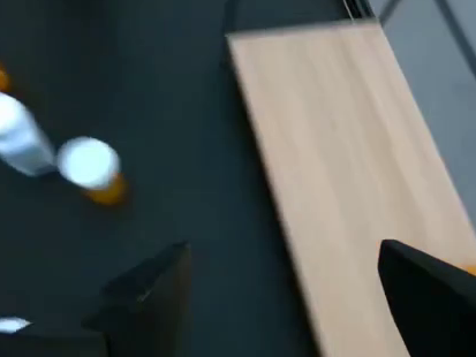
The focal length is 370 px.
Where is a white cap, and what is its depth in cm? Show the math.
Pixel: (87, 156)
Opposite edges: (77, 183), (98, 141)
Span in pixels = sqrt((98 - 77)^2 + (183 - 141)^2) = 47 px
True span: about 4.3 cm
Depth = focal length * true span / span in pixels = 370 * 4.3 / 47 = 33.9 cm
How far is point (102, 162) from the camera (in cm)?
33.5
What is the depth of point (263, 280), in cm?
38.8
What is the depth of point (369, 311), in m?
0.346
